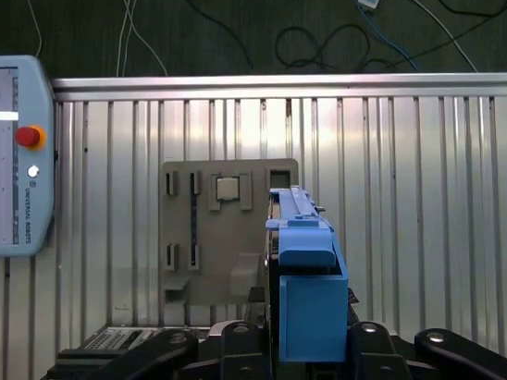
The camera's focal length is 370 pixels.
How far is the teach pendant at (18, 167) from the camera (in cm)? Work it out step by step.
Physical size ~ 29.5 cm
Edge pixels: (18, 55), (18, 256)
Size in the image = 256 - 55 = 201 px
Distance = focal length * physical size / size in the image = 370 * 29.5 / 201 = 54.3 cm
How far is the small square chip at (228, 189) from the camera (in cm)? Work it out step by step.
Physical size ~ 3.4 cm
Edge pixels: (228, 177), (228, 200)
Size in the image = 200 - 177 = 23 px
Distance = focal length * physical size / size in the image = 370 * 3.4 / 23 = 54.7 cm
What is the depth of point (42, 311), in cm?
55.9
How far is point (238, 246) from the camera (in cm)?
55.4
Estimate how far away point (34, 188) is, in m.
0.531
